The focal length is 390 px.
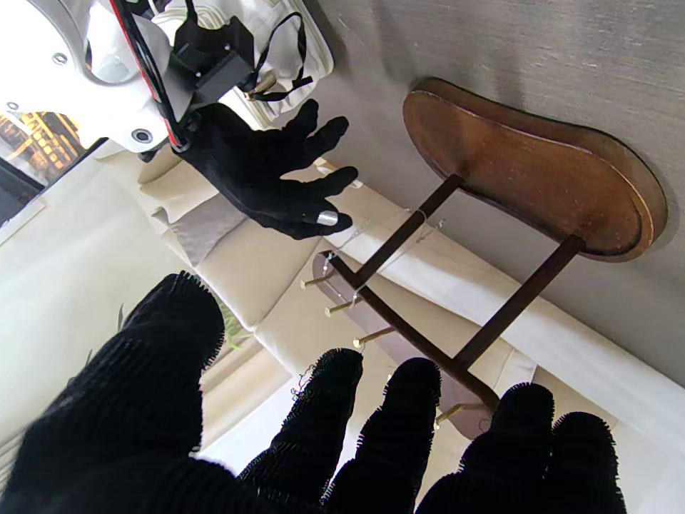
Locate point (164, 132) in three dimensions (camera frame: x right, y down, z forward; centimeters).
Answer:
(-11.5, -8.0, 25.8)

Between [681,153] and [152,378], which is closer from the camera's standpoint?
[152,378]

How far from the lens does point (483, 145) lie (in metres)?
0.315

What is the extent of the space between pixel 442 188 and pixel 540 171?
4.90 inches

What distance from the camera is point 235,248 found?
62.3 cm

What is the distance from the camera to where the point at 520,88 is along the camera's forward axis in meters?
0.255

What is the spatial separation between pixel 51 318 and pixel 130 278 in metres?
0.162

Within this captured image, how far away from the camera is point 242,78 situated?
25.3 cm

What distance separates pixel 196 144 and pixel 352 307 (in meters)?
0.189

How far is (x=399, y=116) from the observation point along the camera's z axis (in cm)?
41.8

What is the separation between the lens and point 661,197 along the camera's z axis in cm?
22.6

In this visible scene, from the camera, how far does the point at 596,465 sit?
0.085m

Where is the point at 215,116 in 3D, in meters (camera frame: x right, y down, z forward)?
(-0.093, -0.102, 0.291)

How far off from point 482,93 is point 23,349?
0.856m

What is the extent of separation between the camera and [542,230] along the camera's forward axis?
0.345m

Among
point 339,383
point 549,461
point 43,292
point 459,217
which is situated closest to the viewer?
point 549,461

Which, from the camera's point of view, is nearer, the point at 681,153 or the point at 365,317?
the point at 681,153

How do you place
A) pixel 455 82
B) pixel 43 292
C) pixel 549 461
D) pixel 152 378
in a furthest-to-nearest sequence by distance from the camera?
1. pixel 43 292
2. pixel 455 82
3. pixel 549 461
4. pixel 152 378

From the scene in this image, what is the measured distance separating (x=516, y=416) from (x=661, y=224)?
21.1 centimetres

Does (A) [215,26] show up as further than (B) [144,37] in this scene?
Yes

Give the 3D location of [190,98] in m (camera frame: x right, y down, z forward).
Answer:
(-0.098, -0.102, 0.259)

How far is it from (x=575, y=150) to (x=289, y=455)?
24.2 cm

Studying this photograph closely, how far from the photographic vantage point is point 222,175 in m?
0.304
